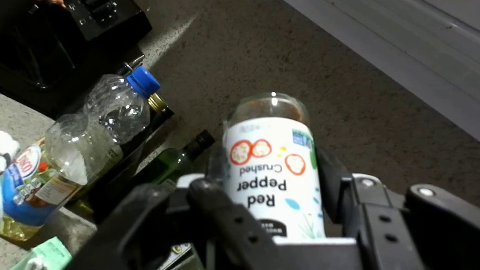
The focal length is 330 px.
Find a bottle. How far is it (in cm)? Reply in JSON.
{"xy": [61, 163], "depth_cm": 42.0}
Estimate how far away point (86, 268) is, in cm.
8.3
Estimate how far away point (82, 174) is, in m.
0.44
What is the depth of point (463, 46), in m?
0.44
